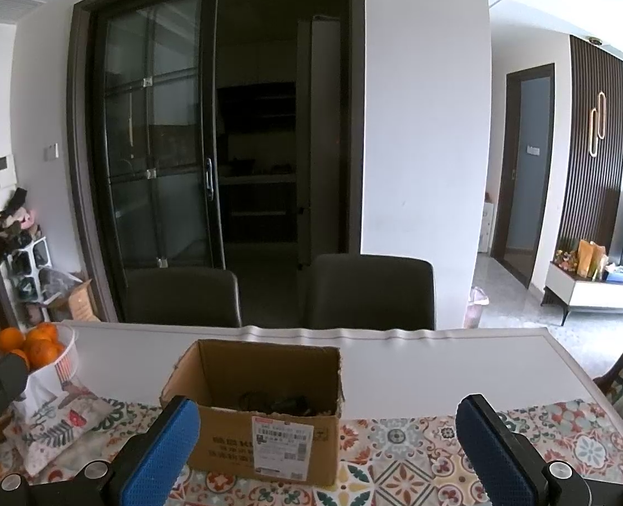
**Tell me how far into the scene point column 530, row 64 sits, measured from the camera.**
About 2421 millimetres.

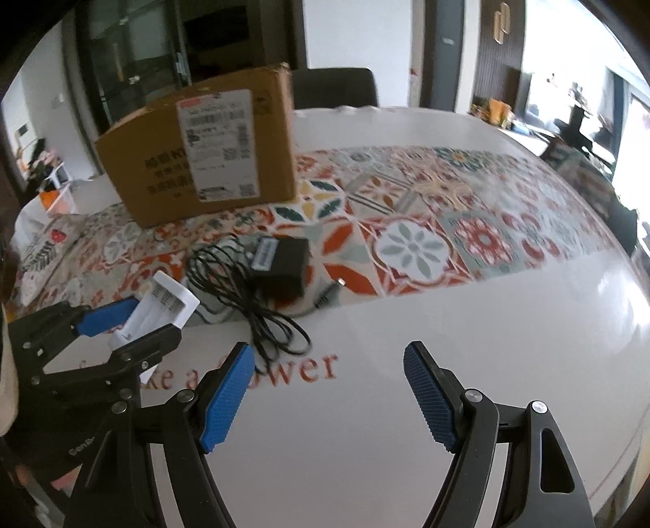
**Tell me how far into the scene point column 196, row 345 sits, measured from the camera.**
About 174 millimetres.

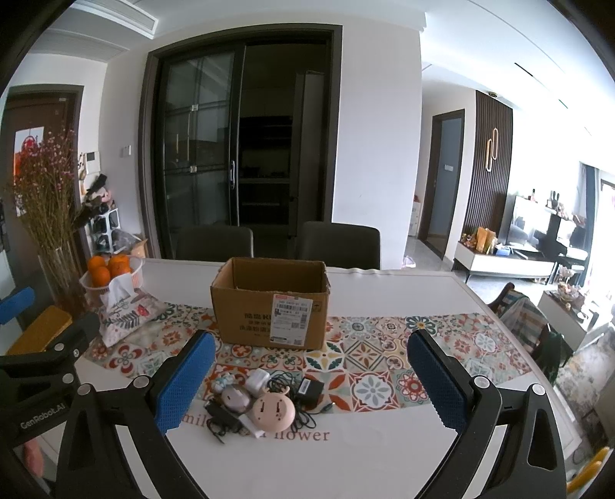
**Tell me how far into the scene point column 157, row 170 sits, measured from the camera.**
About 1563 millimetres.

